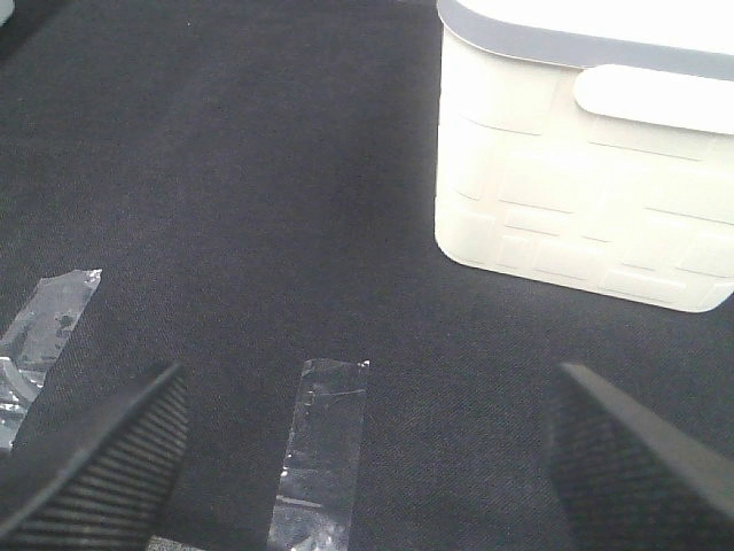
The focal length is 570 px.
[request] Depth-wise, the spot at x=551, y=327 or the spot at x=344, y=110: which comes first?
[reply] spot at x=551, y=327
[request] Would you say the spot at x=169, y=69 or the spot at x=366, y=262 is farther from the camera?
[reply] spot at x=169, y=69
[request] Please report the distance between the lens and the spot at x=53, y=79. Give it in cm.
[reply] 58.1
